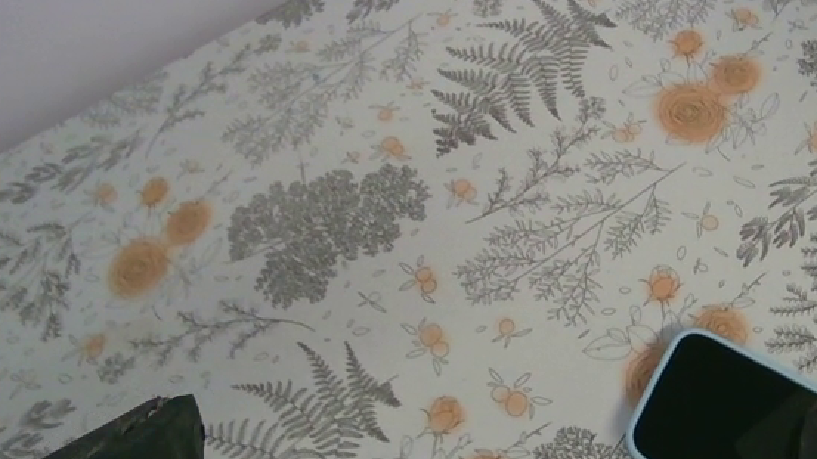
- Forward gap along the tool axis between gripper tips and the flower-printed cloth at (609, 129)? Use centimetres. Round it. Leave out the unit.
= 32
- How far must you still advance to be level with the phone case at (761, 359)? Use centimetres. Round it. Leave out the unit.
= 20
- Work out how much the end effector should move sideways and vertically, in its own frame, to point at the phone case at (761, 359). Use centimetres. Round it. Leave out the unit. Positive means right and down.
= (+14, +14)
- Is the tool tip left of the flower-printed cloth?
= Yes.
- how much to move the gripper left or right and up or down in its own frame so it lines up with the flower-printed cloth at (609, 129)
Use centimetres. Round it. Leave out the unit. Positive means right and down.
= (+7, +6)
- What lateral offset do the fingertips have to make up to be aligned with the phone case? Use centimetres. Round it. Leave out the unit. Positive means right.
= +14
